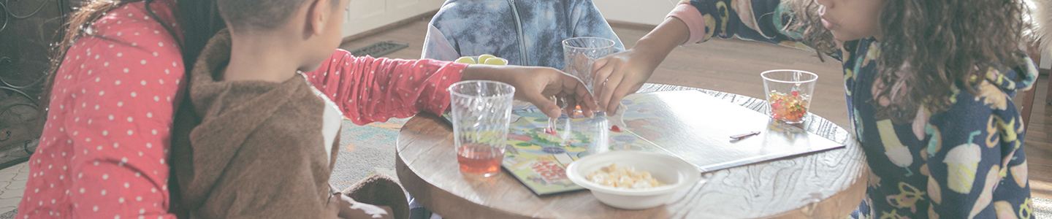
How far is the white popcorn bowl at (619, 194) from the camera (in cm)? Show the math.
Edges: (566, 175), (700, 175)
Actual size ~ 16.7 cm
Size in the image = 700 - 566 = 134 px
Focal length ~ 940 px
Distance = focal length * actual size / size in the image = 940 * 16.7 / 134 = 117.1 cm
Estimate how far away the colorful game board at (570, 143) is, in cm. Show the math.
Edges: (509, 129), (661, 150)
Actual size ~ 22.7 cm
Size in the image = sqrt((661 - 509)**2 + (150 - 129)**2) = 153 px
Distance = focal length * actual size / size in the image = 940 * 22.7 / 153 = 139.5 cm
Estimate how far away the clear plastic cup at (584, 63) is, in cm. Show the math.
Edges: (589, 36), (589, 93)
Actual size ~ 9.7 cm
Size in the image = 93 - 36 = 57 px
Distance = focal length * actual size / size in the image = 940 * 9.7 / 57 = 160.0 cm
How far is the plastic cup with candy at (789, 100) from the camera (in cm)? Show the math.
Edges: (760, 76), (818, 76)
Actual size ~ 9.5 cm
Size in the image = 818 - 760 = 58 px
Distance = focal length * actual size / size in the image = 940 * 9.5 / 58 = 154.0 cm
